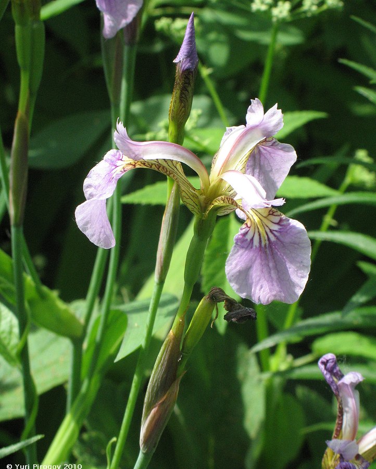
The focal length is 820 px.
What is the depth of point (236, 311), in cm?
27.0
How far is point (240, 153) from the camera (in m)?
0.288
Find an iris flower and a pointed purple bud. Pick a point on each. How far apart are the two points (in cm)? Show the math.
Iris flower: pixel (221, 193), depth ~ 28.2 cm
Pointed purple bud: pixel (183, 85), depth ~ 27.9 cm
Gap in the image plane ~ 3.9 cm
Depth gap = 28.2 - 27.9 = 0.3 cm
Distance = sqrt(gap in the image plane**2 + depth gap**2) = sqrt(3.9**2 + 0.3**2) = 3.9 cm
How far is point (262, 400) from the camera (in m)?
0.467
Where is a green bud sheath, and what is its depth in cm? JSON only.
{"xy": [19, 170], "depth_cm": 32.3}
